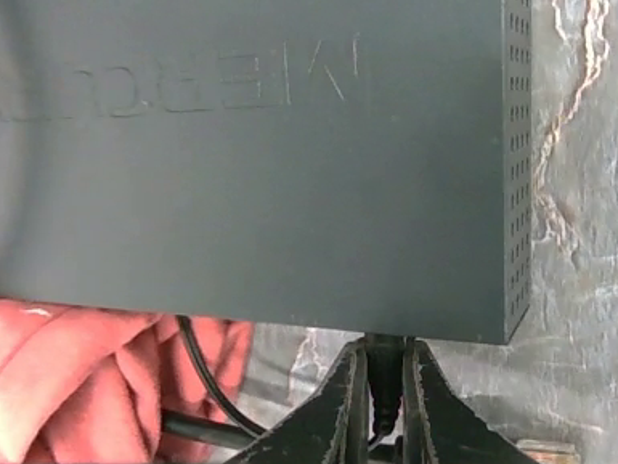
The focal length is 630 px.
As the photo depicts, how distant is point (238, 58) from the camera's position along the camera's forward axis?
0.122 meters

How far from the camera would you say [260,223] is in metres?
0.127

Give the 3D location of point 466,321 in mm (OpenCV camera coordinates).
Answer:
(28, 16, 110)

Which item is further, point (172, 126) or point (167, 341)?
point (167, 341)

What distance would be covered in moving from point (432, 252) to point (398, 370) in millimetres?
27

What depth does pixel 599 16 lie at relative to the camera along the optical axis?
0.114 m

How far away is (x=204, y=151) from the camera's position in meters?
0.131

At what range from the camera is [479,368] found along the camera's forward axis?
0.148m

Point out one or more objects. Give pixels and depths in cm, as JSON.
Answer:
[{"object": "red garment", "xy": [16, 374], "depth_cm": 16.5}]

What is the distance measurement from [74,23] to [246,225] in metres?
0.056

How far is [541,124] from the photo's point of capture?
125mm

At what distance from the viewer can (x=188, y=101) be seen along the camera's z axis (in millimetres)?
130

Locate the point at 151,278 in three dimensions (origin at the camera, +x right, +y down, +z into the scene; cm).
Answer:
(-3.4, 1.1, 14.5)

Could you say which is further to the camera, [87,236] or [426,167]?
[87,236]

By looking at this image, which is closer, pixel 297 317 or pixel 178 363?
pixel 297 317

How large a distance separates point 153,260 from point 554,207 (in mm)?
88

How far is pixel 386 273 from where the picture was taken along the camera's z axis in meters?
0.115
